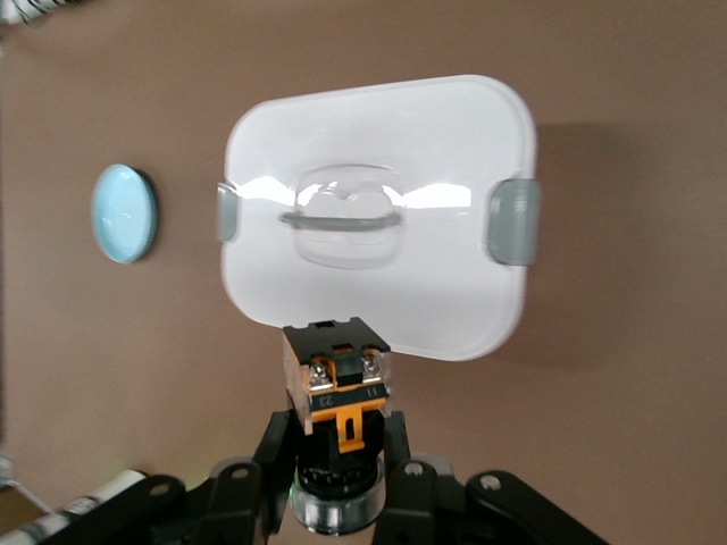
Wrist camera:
The point at [461, 301] is farther from the camera than the switch at pixel [337, 392] by 23.5cm.
The switch at pixel [337, 392] and the point at [98, 185] sit about 93.8cm from each other.
From the viewpoint of this photo, the point at [24, 478] is 114.3cm away.
Comparing the point at [98, 185] and the point at [574, 414], the more distant object is the point at [98, 185].
In this image, the depth of the point at [92, 19] is roughly 88.7cm.
From where the picture was taken, the point at [534, 90] is about 46.7cm away.
